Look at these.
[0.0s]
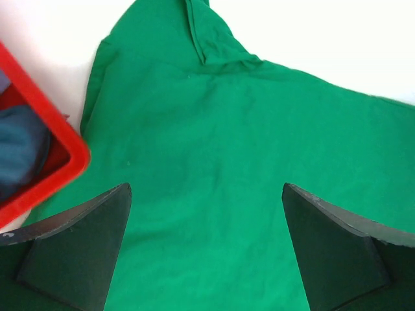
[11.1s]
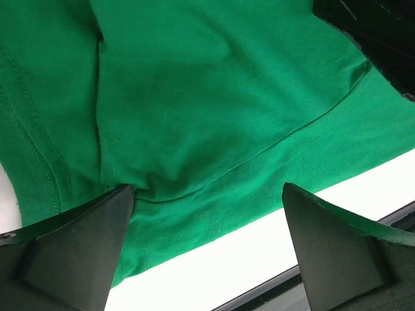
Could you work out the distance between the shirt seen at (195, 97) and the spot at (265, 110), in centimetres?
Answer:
Approximately 4.7 centimetres.
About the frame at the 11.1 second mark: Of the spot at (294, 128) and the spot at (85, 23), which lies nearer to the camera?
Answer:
The closer one is the spot at (85, 23).
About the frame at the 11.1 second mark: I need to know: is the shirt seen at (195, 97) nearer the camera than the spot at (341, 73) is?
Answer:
yep
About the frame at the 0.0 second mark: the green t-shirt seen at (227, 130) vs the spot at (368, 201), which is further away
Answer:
The spot at (368, 201) sits farther back.
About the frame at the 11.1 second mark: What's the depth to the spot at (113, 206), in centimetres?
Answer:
Somewhere near 12.1 centimetres.
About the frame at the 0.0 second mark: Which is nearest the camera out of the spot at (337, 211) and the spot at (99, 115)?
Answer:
I'd say the spot at (337, 211).
